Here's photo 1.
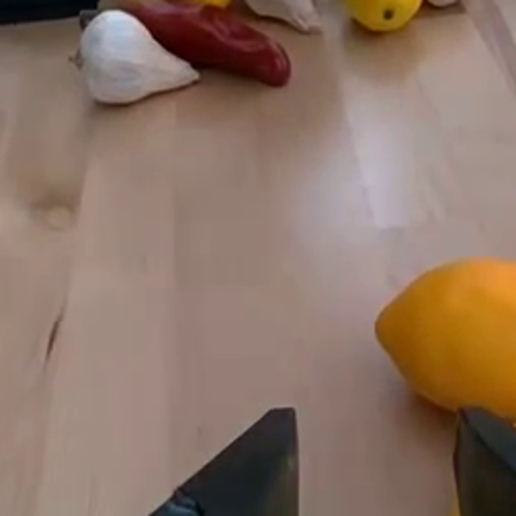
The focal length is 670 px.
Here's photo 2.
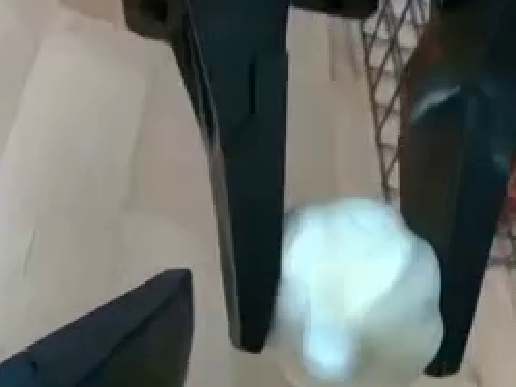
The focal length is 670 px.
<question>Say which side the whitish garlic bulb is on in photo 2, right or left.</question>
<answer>Right</answer>
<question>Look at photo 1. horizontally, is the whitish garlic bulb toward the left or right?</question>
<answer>Left</answer>
